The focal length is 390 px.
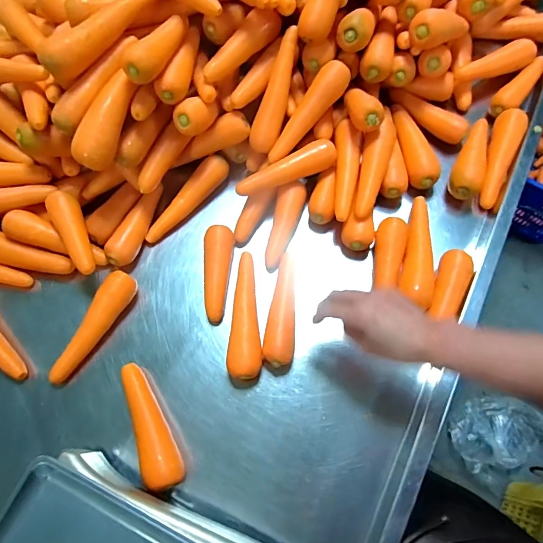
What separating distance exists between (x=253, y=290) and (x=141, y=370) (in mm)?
192

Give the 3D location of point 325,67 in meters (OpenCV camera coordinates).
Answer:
(0.082, -0.310, 0.589)

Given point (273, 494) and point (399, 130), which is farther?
point (399, 130)

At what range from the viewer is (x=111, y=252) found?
578mm

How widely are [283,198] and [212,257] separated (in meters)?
0.145

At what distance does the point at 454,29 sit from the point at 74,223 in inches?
25.38

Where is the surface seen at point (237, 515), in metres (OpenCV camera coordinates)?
(-0.042, 0.302, 0.480)

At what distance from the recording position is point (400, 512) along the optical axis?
44.0cm

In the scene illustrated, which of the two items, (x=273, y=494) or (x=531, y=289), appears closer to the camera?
(x=273, y=494)

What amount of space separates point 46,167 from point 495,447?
138.4 cm

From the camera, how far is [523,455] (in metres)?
1.159

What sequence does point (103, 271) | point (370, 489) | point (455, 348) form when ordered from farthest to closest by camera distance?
point (103, 271)
point (370, 489)
point (455, 348)

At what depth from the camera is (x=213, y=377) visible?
53.7cm

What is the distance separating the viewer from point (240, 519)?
47.9 centimetres

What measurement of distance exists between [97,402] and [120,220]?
271 mm

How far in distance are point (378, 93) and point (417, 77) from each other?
0.068 meters

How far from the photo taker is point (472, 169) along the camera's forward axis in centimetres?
60.4

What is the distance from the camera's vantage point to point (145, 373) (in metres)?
0.544

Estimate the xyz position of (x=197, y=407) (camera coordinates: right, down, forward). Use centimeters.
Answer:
(-10.1, 18.4, 52.4)

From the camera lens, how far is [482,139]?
25.32 inches

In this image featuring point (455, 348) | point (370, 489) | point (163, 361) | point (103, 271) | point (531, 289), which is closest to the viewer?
point (455, 348)

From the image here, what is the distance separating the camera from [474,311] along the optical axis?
1.696 ft

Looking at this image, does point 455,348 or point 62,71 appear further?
point 62,71
